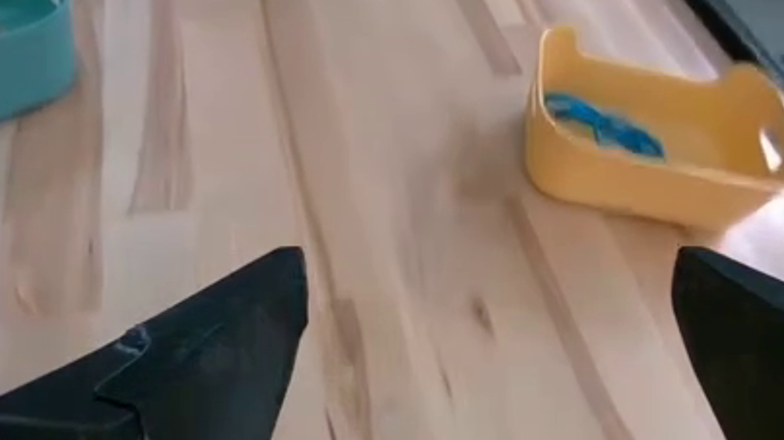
(1) Point to the teal-green basket. It may not be in the frame, in which case answer "unknown".
Solution: (10, 59)
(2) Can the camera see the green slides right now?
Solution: no
